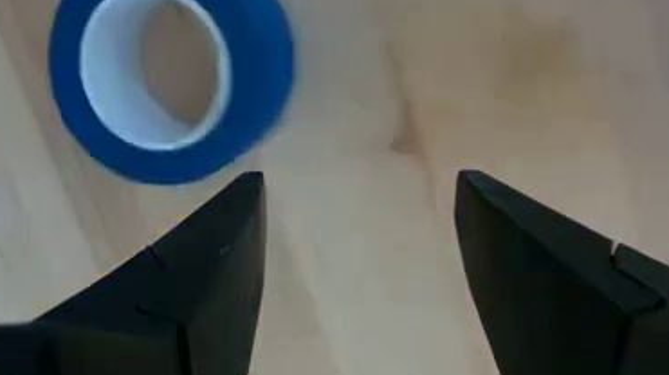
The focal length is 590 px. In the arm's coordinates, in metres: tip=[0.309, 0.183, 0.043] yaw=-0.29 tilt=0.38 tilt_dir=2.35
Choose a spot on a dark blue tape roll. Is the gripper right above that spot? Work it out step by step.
Dark blue tape roll: at (172, 65)
Where the gripper would land: (420, 144)
Offset right in the picture ≈ -0.073 m
Offset up in the picture ≈ 0.018 m
Picture right, in the arm's axes = (cos(yaw), sin(yaw)) = (cos(-0.29), sin(-0.29)) = (0.958, -0.286)
Picture up, in the arm's axes = (-sin(yaw), cos(yaw)) = (0.286, 0.958)
Move = offset right × picture right + offset up × picture up = -0.073 × (0.958, -0.286) + 0.018 × (0.286, 0.958) = (-0.065, 0.038) m
Target = tip + move = (0.309, 0.183) + (-0.065, 0.038) = (0.244, 0.221) m
Distance to move = √((-0.065)² + 0.038²) = 0.075 m
Lined up (within 0.02 m)? 0.075 ≥ 0.02, so no
